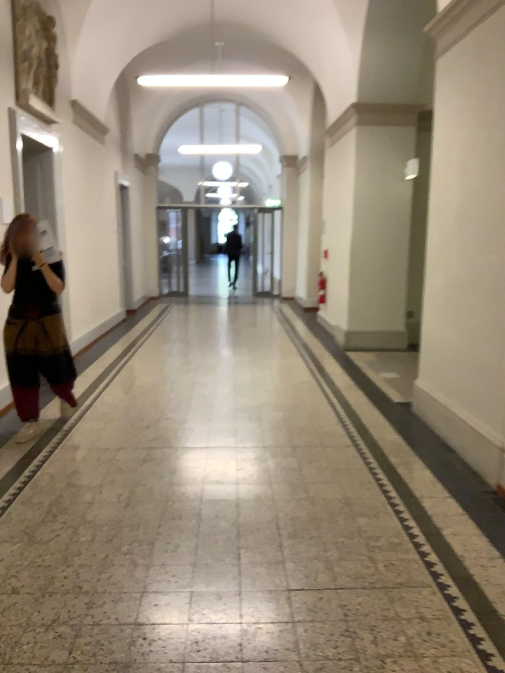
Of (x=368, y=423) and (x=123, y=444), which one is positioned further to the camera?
(x=368, y=423)

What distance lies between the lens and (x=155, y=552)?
259 cm

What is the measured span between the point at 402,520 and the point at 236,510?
856 millimetres

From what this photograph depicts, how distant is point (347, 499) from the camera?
10.3 feet

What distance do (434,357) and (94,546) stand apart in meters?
2.86

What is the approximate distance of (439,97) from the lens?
13.6 feet

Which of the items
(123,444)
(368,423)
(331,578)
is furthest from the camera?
(368,423)

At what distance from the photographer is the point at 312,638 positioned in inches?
80.7

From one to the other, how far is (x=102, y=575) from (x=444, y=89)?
383cm

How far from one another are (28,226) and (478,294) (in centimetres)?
304

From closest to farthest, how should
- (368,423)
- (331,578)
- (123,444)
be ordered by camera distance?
(331,578)
(123,444)
(368,423)

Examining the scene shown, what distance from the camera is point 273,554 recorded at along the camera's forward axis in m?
2.58

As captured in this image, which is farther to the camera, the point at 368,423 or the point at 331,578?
the point at 368,423

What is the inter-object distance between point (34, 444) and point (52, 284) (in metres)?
1.14

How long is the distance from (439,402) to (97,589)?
110 inches

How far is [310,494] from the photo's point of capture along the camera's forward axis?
126 inches

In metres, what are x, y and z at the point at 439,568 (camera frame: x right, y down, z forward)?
(0.82, 1.03, 2.50)

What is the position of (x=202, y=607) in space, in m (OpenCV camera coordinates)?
(-0.20, 1.06, 2.21)

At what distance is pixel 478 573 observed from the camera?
2.45 metres

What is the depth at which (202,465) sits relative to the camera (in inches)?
141

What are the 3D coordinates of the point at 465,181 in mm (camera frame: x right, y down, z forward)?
(1407, -1017, 3764)

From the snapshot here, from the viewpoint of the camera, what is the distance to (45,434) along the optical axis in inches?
160
